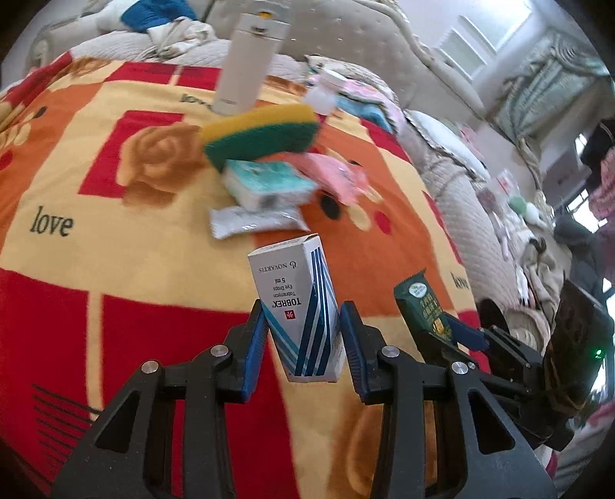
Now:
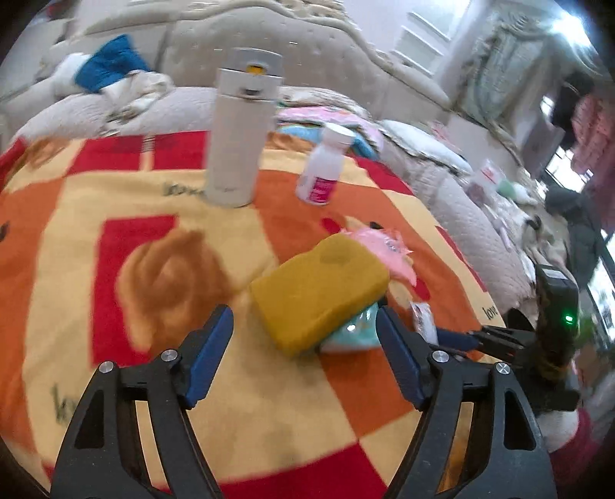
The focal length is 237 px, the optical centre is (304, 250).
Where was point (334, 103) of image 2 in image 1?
[363, 79]
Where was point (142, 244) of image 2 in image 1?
[150, 127]
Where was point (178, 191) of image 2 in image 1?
[191, 100]
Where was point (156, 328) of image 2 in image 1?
[137, 174]
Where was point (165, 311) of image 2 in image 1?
[149, 165]
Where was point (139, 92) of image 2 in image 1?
[181, 36]
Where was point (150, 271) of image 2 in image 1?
[149, 142]
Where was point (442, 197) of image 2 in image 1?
[451, 192]
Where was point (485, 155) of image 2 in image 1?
[505, 166]
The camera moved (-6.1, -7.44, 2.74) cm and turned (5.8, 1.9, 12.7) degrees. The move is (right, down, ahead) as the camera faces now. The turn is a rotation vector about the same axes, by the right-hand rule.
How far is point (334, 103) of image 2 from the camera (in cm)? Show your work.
Match in image 1: (363, 79)
Lens distortion: too large to triangulate
Depth: about 91.2 cm
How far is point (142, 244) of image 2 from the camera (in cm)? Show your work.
Match in image 1: (150, 127)
Lens distortion: too large to triangulate
Depth: about 18.3 cm
